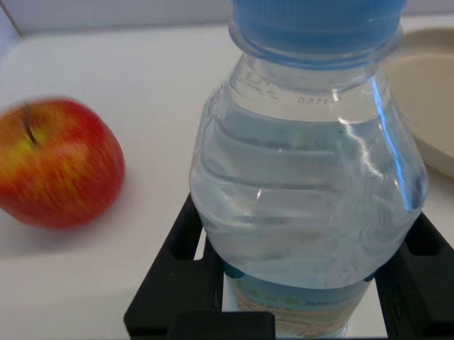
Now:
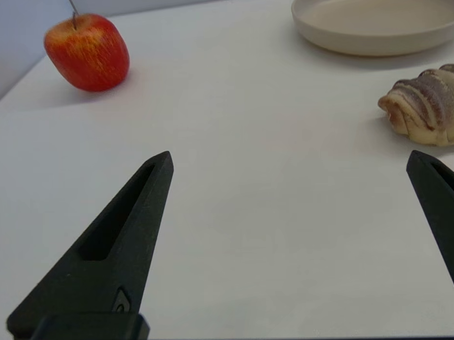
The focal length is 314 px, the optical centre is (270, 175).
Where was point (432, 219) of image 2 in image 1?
on the gripper
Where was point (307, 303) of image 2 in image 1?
out of view
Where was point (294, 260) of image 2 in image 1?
out of view
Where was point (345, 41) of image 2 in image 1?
out of view
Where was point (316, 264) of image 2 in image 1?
out of view
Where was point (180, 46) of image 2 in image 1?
[191, 120]
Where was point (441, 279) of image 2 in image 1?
out of view
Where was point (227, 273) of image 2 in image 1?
out of view
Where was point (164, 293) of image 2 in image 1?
out of view
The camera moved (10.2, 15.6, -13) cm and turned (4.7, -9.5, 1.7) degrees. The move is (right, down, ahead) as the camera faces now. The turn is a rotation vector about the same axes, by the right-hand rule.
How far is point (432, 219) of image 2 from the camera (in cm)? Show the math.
Match in image 1: it moves with the camera, so can't triangulate
Depth ≈ 10.3 cm
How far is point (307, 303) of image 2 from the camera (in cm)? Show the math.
Match in image 1: out of view, so can't triangulate
Depth ≈ 16.9 cm
